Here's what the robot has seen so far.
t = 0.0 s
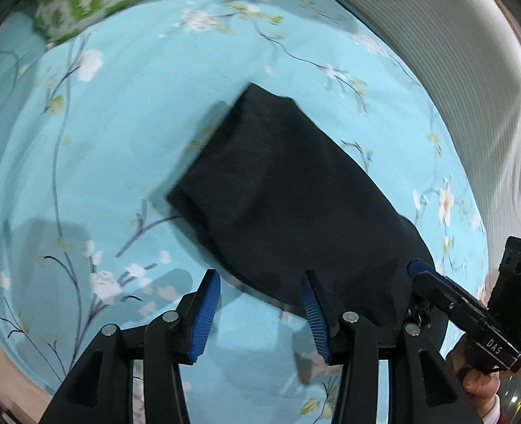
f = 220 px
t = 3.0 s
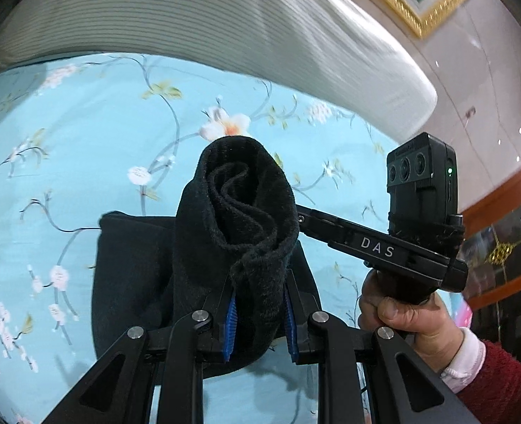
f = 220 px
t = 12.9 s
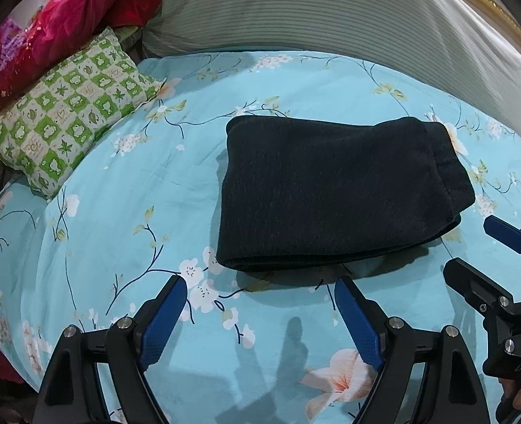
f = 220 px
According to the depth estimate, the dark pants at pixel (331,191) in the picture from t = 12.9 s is 164 mm from the camera.
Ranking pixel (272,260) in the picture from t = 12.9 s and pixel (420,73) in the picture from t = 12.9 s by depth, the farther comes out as pixel (420,73) in the picture from t = 12.9 s.
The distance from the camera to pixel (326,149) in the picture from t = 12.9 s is 183 mm.
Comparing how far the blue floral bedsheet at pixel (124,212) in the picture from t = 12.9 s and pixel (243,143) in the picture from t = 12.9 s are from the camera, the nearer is pixel (243,143) in the picture from t = 12.9 s.
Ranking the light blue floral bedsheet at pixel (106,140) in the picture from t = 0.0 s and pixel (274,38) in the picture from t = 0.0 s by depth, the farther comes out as pixel (274,38) in the picture from t = 0.0 s.
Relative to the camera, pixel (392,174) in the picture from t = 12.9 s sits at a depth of 164 mm.
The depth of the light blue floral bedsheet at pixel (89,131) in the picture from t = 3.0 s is 238 mm.
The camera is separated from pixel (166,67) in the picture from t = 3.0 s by 314 mm.
